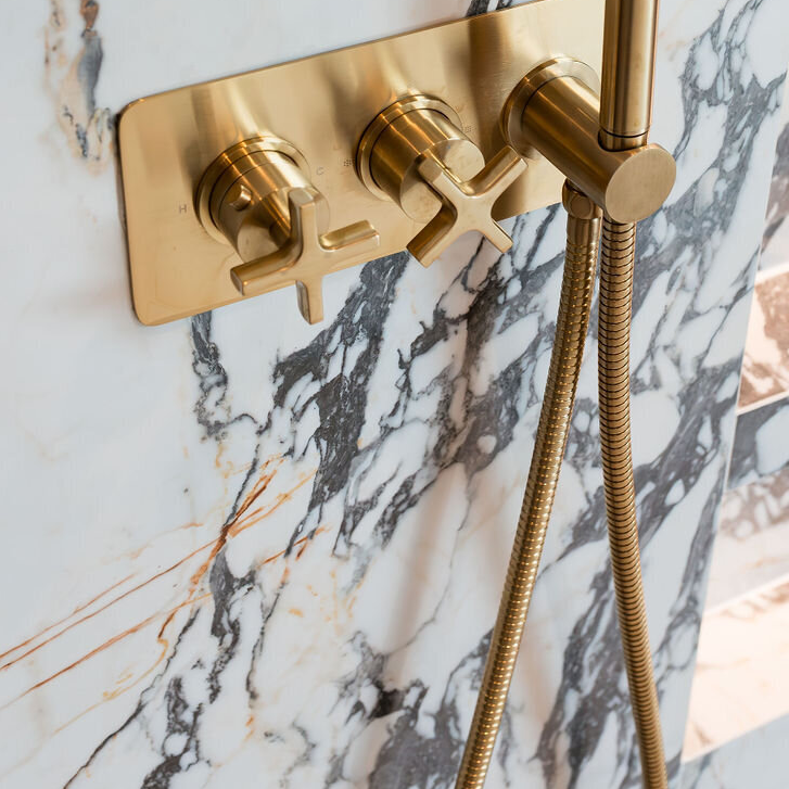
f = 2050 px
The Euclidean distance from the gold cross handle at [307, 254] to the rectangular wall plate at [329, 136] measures 9 centimetres.
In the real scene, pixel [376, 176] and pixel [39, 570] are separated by 25 centimetres, point to point.
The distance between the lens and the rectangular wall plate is 98 centimetres.
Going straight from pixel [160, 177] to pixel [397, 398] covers 21 centimetres.
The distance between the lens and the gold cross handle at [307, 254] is 91 centimetres.
